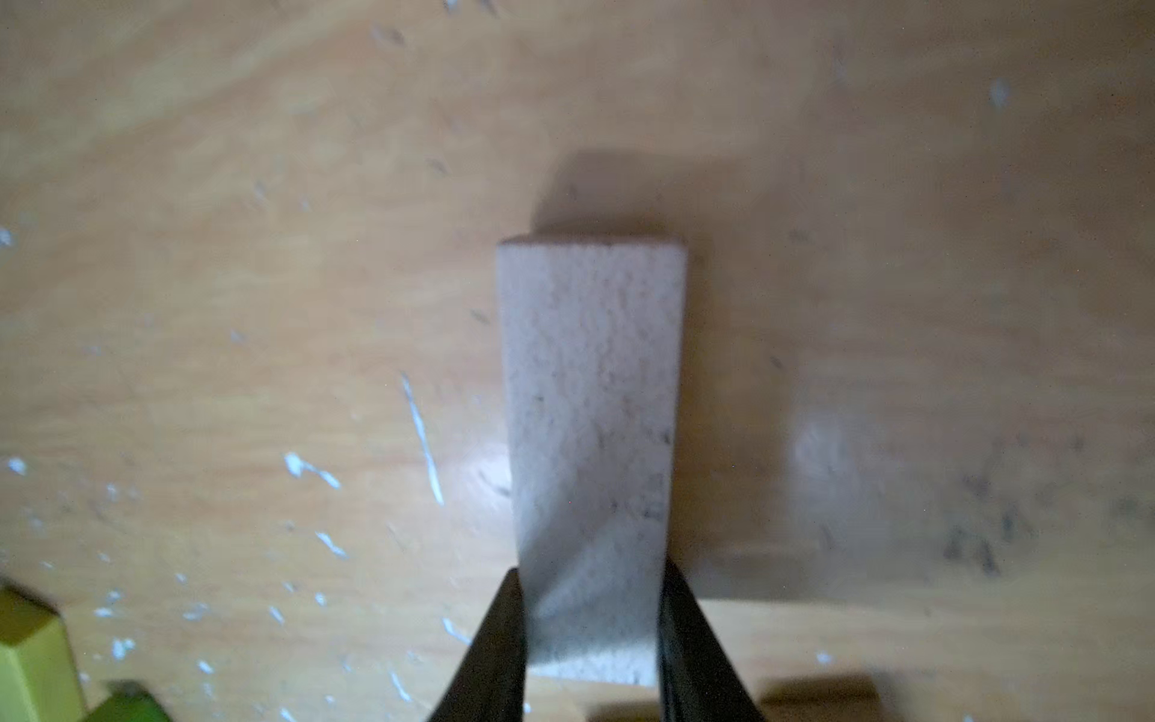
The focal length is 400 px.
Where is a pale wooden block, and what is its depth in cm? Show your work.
Pixel: (591, 397)
Edges: (509, 453), (671, 462)
Size in pixels = √((671 − 509)² + (462 − 453)²) = 162 px
Actual size ≈ 2.8 cm
Depth = focal length × actual size / size in pixels = 400 × 2.8 / 162 = 6.9 cm
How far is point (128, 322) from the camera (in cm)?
10.3
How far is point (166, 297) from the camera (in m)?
0.097
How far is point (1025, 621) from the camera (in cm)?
7.7
